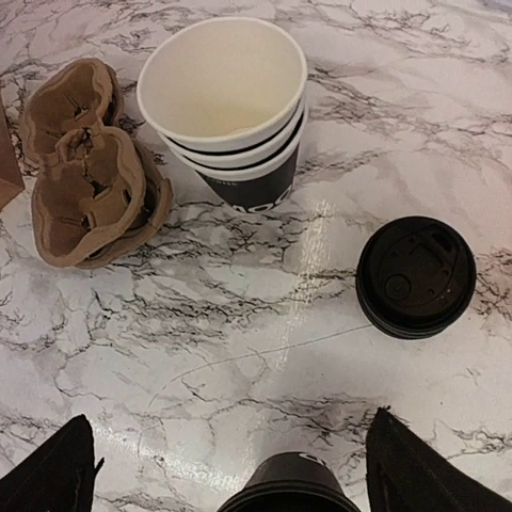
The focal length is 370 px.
Prompt: Which vertical edge of the frame is not the closest one to the lid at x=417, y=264, left or right?
Response: left

Prompt: Panning a tight window horizontally from the cup toward the lid: is that a pan to the right or left?
Response: right

